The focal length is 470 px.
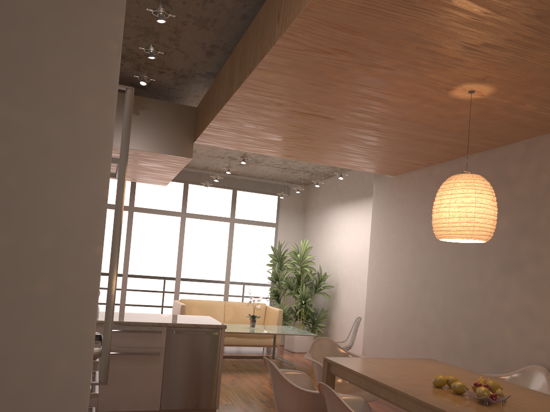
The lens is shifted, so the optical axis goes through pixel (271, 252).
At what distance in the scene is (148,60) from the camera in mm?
4595

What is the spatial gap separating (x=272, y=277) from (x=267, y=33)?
6.75 meters

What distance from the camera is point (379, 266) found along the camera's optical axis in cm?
621

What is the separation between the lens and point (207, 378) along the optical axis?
4512 millimetres

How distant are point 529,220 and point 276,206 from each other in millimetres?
6563

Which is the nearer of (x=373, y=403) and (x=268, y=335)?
(x=373, y=403)

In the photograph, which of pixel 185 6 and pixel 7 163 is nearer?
pixel 7 163

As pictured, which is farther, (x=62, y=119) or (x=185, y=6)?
(x=185, y=6)

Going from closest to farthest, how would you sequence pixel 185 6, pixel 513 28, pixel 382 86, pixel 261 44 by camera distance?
1. pixel 513 28
2. pixel 261 44
3. pixel 382 86
4. pixel 185 6

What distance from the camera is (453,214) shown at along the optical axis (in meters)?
3.06

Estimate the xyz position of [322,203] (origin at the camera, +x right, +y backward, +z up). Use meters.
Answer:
(1.04, -9.66, 0.99)

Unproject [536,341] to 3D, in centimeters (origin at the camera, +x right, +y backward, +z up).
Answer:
(219, -392, -74)

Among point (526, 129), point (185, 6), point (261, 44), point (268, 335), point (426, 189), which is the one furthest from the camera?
point (268, 335)

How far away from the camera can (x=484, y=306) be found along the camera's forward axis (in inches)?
177

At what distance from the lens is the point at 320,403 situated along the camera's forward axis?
122 inches

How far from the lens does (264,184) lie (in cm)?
1012

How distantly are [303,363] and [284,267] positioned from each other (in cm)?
261

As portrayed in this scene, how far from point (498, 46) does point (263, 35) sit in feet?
4.56

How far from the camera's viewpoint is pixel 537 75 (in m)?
2.93

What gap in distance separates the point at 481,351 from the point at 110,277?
13.2 ft

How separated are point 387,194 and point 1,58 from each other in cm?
570

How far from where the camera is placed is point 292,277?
8.83m

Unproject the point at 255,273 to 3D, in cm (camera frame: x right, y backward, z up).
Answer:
(-34, -1008, -45)
